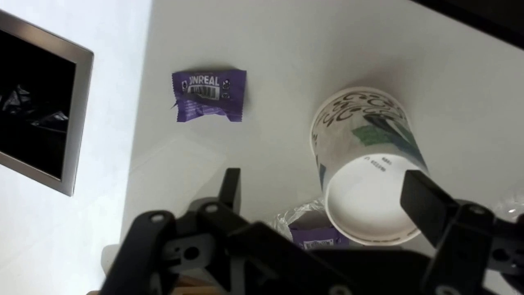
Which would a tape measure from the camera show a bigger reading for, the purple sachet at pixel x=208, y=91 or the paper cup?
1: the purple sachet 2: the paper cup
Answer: 1
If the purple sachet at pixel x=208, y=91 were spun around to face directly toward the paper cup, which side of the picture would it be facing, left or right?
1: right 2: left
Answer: 1
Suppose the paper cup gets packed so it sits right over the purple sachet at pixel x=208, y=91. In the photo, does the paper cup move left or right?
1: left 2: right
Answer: 1
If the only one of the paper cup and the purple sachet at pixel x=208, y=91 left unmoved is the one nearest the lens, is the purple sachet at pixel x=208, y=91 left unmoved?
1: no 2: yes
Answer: 1
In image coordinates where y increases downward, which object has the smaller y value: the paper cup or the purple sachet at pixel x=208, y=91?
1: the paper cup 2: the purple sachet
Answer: 2
